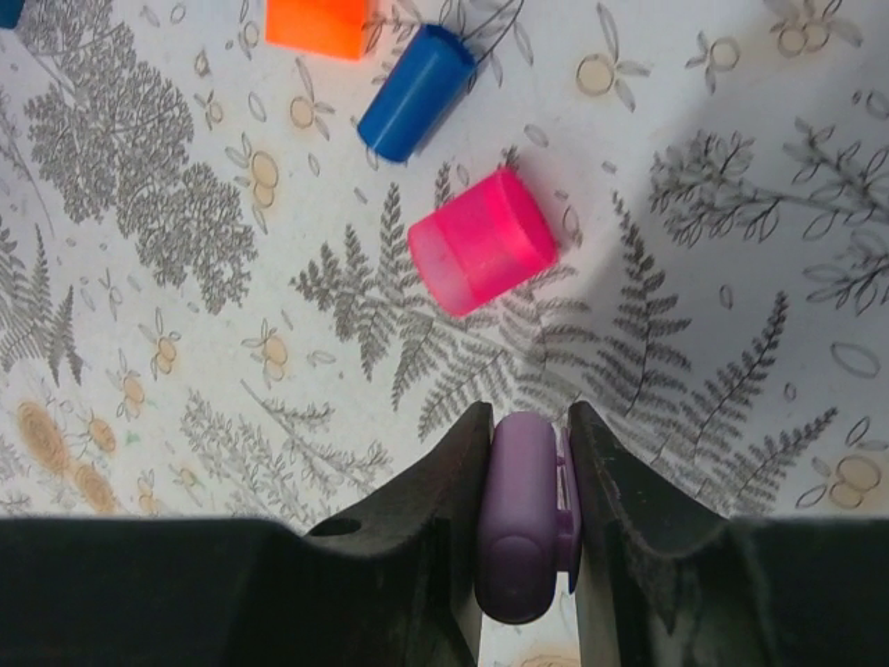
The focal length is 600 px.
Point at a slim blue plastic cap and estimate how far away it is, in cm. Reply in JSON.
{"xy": [431, 72], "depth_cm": 13.5}
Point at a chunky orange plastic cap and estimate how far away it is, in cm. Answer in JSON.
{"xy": [300, 28], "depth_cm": 15.0}
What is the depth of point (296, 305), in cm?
19.4
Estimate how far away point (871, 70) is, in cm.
11.1
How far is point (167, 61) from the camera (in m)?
0.187
